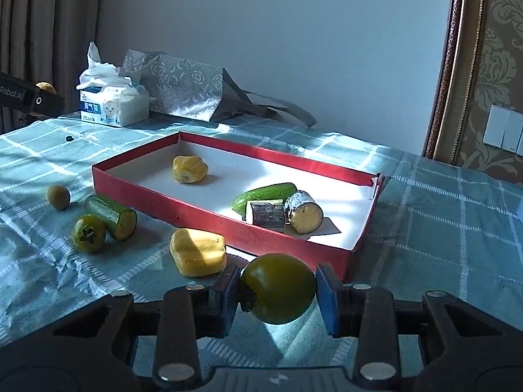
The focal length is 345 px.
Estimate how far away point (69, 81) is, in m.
1.060
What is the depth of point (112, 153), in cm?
49.7
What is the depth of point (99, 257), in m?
0.274
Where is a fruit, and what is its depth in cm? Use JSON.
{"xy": [279, 287], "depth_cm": 12.8}
